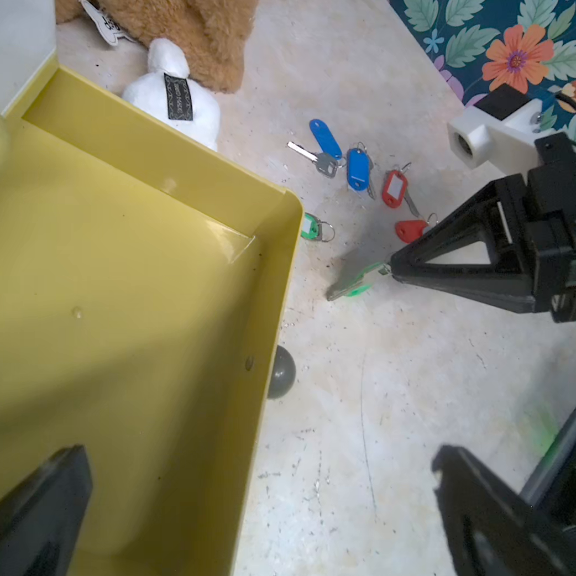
Is the red keys at column 392, row 189 rightward of where the gripper currently is? Write 1 for yes and 0 for no. 1
0.2 m forward along the gripper axis — would that still leave it short of the red keys at column 392, row 189? Write 1 for yes and 0 for no. 1
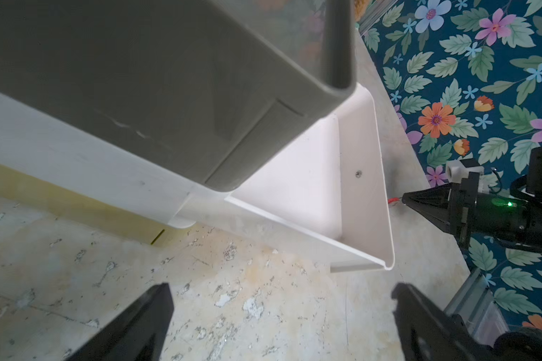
Is the drawer at column 360, row 168 rightward of where the gripper currently is? Write 1 for yes and 0 for no. 1
0.095 m forward along the gripper axis — would that still leave it short of the drawer at column 360, row 168? Write 1 for yes and 0 for no. 1
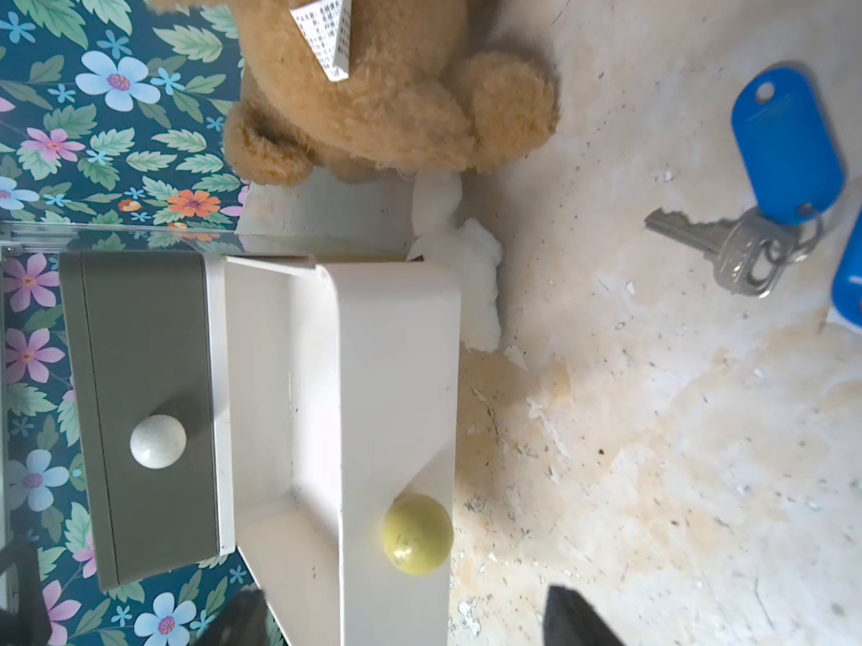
Is the white knob at column 157, row 443 rightward of where the gripper currently is? Write 1 for yes and 0 for no. 0
0.2 m forward along the gripper axis — would that still leave it short of the white knob at column 157, row 443? Write 1 for yes and 0 for no. 0
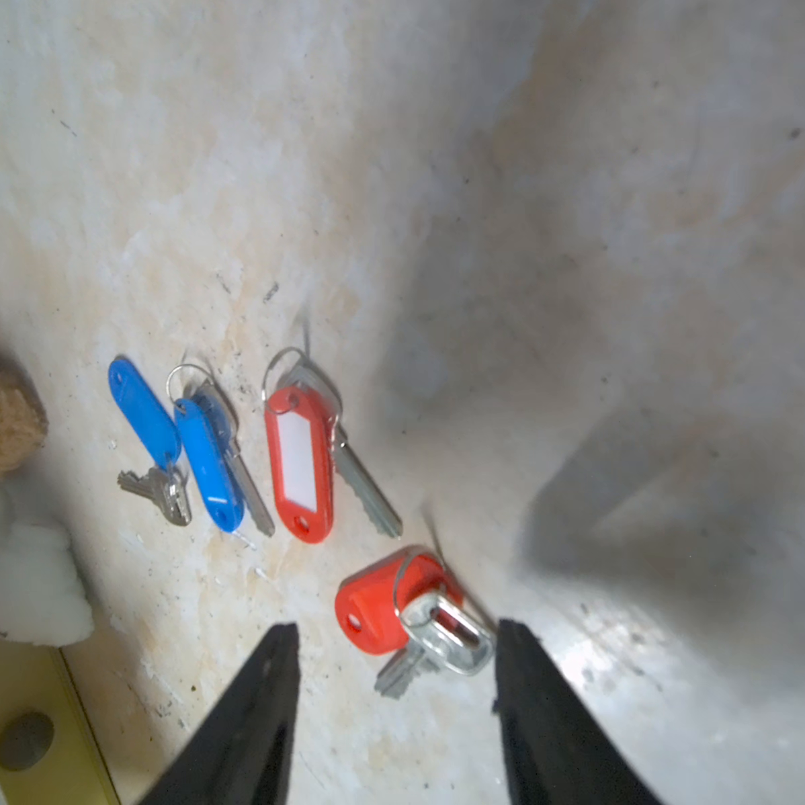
0.02 m forward along the gripper axis — would that still leave it short of the red key at column 375, row 613? Write 1 for yes and 0 for no. 1
